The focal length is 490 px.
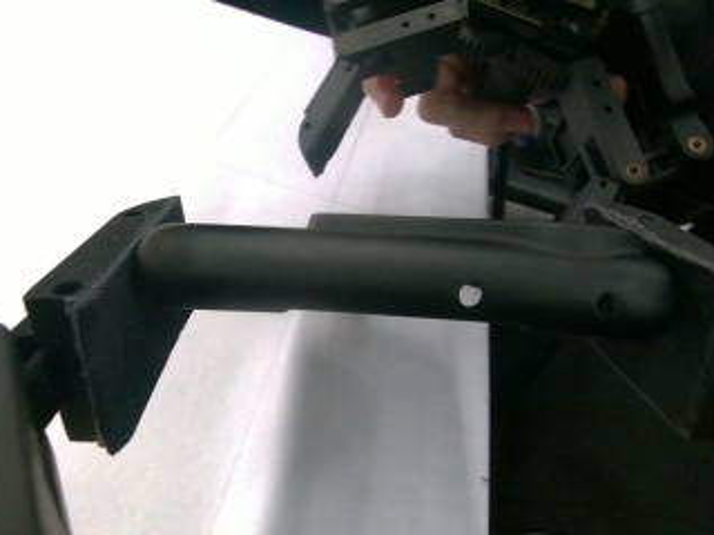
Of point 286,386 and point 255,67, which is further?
point 255,67

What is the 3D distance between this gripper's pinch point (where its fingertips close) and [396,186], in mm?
253

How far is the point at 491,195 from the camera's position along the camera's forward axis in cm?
37.5

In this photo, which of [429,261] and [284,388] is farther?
[284,388]

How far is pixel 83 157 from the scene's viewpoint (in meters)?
0.292

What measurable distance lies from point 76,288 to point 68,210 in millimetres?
224

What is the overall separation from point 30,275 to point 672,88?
0.278 metres

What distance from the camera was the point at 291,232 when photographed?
0.084 m

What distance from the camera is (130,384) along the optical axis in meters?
0.084

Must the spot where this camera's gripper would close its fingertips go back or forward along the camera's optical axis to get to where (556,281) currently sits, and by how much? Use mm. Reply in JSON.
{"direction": "back", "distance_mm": 29}

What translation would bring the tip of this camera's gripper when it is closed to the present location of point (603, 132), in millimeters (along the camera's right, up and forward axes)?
(80, 41, 56)

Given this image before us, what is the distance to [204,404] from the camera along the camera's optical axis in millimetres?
209

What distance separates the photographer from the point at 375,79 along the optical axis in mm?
197

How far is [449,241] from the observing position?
0.082 meters

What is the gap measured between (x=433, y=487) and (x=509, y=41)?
7.24 inches

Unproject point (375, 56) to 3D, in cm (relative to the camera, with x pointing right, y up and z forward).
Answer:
(0.7, 8.1, 18.5)

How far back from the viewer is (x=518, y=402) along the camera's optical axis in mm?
249

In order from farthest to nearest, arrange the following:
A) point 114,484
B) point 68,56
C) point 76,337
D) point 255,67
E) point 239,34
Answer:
1. point 239,34
2. point 255,67
3. point 68,56
4. point 114,484
5. point 76,337

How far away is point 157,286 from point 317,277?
28mm

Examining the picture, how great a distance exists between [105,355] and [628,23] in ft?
0.638

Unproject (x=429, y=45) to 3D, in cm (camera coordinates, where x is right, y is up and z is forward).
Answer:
(2.8, 8.6, 18.6)

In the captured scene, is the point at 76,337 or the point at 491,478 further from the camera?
the point at 491,478

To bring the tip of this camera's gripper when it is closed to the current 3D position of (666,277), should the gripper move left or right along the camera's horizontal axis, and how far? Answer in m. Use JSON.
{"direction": "right", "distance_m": 0.048}

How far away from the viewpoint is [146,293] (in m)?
0.085

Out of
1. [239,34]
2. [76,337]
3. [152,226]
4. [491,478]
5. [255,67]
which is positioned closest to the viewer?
[76,337]

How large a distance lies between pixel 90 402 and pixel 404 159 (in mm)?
332

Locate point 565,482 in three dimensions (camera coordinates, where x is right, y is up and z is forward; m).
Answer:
(0.092, -0.095, 0.214)
